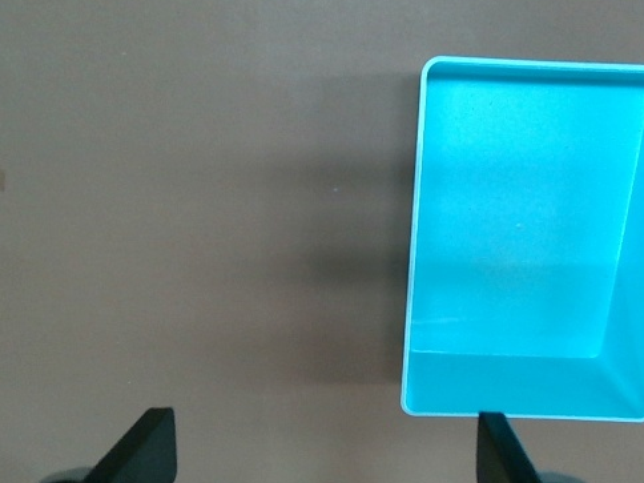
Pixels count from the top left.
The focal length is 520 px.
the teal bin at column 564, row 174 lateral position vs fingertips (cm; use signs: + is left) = -21.4
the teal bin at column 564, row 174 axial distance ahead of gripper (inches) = 14.1
